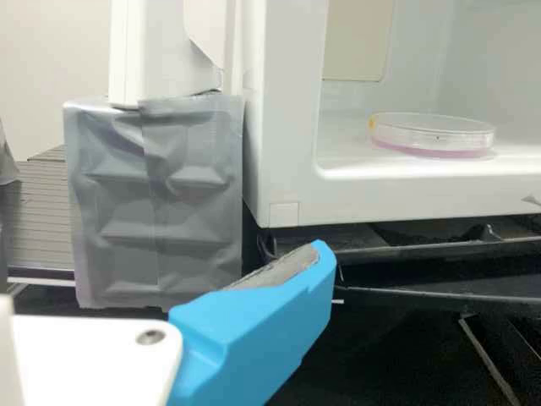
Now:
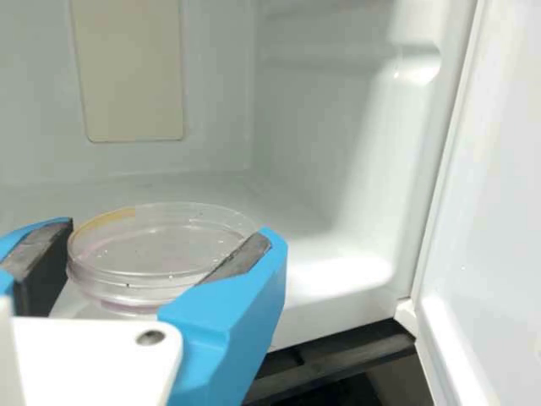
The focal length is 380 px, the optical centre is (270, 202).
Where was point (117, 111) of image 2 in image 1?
[337, 49]
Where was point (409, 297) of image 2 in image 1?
out of view
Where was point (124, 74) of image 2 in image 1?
[349, 16]
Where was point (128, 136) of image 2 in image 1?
[341, 73]
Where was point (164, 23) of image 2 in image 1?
out of view
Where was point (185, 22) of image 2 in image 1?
out of view
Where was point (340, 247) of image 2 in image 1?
out of view
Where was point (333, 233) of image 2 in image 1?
out of view
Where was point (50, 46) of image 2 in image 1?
out of view
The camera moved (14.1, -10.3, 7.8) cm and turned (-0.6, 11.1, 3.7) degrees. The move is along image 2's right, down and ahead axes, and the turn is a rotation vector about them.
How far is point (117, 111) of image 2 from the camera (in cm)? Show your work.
Match in image 1: (337, 49)
Lens distortion: small
Without the rotation = (337, 49) rotated by (0.6, -11.1, -3.7) degrees = (253, 45)
Shift in x = 253 - 117 = 136 px
Pixels from centre = 253 - 270 = -17 px
Depth = (focal length × move right - pixels from centre × move ahead) / shift = (380 × 14.1 - (-17) × 7.8) / 136 = (5358 - (-132.6)) / 136 = 5490.6 / 136 = 40.4 cm
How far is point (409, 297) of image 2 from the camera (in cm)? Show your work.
Match in image 1: out of view, so can't triangulate
Depth ≈ 26.2 cm
